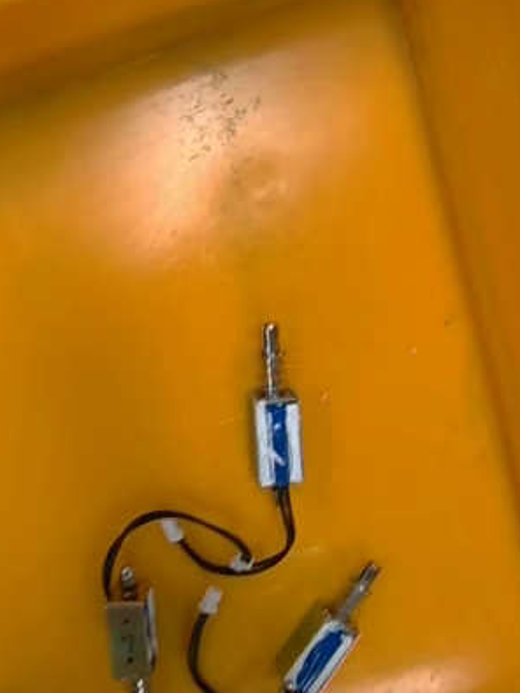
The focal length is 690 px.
Checking: how far is the spot at [134, 72] from the spot at [255, 685]?
[A] 8.5 inches
[B] 4.6 inches
Answer: A
What distance is the spot at [123, 413] from the camera at?
[A] 3.0 inches
[B] 6.2 inches
[C] 4.3 inches
[D] 9.0 inches
Answer: D
How far back from the lens is the spot at [255, 685]?
[A] 3.8 inches
[B] 9.8 inches
[C] 6.1 inches
Answer: B
What distance is the spot at [134, 72] from the camera at?
[A] 1.9 inches
[B] 4.0 inches
[C] 8.5 inches
Answer: C
In the actual world, the spot at [473, 528] is how far from the spot at [433, 223]?
[A] 2.1 inches
[B] 4.4 inches
Answer: B
Find the distance between the spot at [260, 150] and the camera.
[A] 8.9 inches
[B] 13.8 inches
Answer: A
camera to the spot at [473, 528] longer than camera to the spot at [434, 11]?
[A] Yes
[B] No
Answer: A
the depth at the spot at [433, 223]?
[A] 9.4 inches
[B] 5.3 inches
Answer: A
